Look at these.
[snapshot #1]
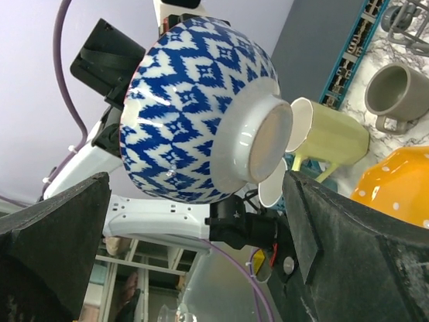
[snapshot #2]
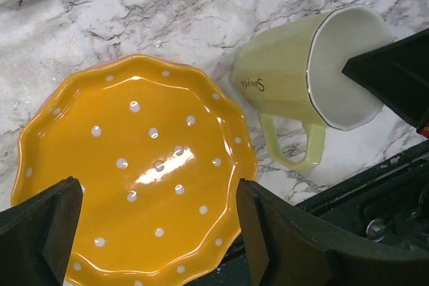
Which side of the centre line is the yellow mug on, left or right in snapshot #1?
right
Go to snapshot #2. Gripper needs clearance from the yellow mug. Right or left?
left
